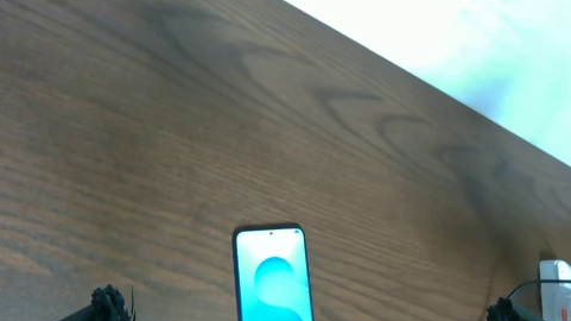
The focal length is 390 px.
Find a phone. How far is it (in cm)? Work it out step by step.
Position in the image: (274, 303)
Edges: (237, 315), (311, 309)
Size in the image = √((311 − 237)² + (315 − 309)²) = 74 px
Actual size ≈ 7.3 cm
Distance = focal length × actual size / size in the image = 390 × 7.3 / 74 = 38.5 cm
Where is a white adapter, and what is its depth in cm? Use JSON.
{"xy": [568, 307], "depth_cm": 55.6}
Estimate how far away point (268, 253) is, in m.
0.37
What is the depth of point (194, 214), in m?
0.35
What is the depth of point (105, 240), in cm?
31.0
